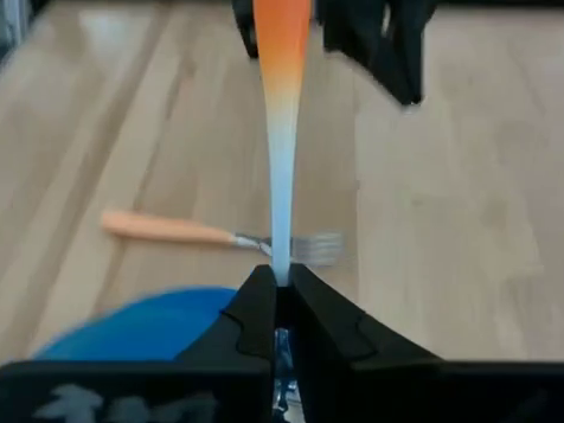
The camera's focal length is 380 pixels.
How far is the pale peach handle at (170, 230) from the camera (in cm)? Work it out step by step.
Actual span ≈ 11.2 cm
Edge pixels: (102, 221), (234, 239)
Span in the image = √((234 − 102)² + (239 − 221)²) = 133 px
Distance from the camera = focal length × actual span ÷ span in the image = 380 × 11.2 ÷ 133 = 32.0 cm
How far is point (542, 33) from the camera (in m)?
0.44
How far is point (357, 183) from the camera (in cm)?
33.8
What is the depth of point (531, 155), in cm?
34.6
